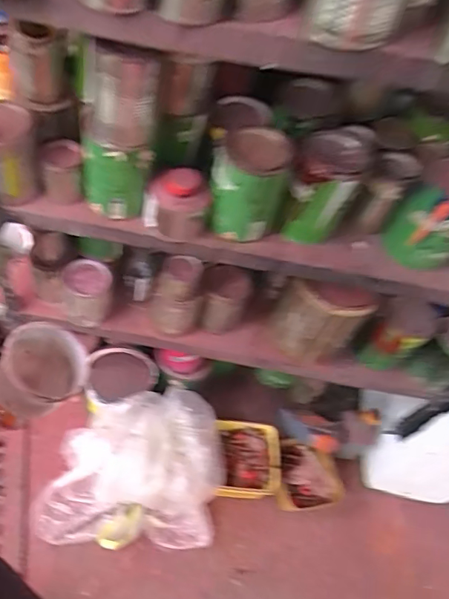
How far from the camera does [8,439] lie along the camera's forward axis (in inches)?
46.98

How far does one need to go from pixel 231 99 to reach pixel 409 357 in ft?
2.002

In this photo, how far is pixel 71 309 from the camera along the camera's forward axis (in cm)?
97.1

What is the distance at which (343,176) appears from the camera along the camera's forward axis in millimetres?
751

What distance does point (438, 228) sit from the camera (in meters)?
0.797

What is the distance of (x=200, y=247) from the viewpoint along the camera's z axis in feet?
2.634

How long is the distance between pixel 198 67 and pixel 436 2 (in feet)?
0.877

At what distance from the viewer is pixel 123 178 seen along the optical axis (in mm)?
738

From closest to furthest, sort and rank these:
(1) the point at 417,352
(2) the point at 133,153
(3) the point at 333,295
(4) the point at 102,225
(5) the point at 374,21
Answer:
(5) the point at 374,21, (2) the point at 133,153, (4) the point at 102,225, (3) the point at 333,295, (1) the point at 417,352

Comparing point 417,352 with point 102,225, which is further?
point 417,352

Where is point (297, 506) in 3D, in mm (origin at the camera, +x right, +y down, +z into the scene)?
(182, 564, 1233)

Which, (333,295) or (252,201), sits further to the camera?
(333,295)

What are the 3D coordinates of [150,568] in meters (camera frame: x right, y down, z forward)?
(-0.188, 0.677, 1.058)

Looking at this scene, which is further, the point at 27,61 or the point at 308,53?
the point at 27,61

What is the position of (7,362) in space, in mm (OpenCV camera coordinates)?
(-247, 73, 491)

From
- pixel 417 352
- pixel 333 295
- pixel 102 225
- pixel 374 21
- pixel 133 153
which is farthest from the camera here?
pixel 417 352

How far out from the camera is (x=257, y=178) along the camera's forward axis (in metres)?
0.732

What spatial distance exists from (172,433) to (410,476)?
23.97 inches

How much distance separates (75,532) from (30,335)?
30.04 inches

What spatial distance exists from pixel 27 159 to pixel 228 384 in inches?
35.27

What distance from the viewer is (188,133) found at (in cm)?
77.3

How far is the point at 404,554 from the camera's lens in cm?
125.3

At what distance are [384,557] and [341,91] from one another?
3.578ft
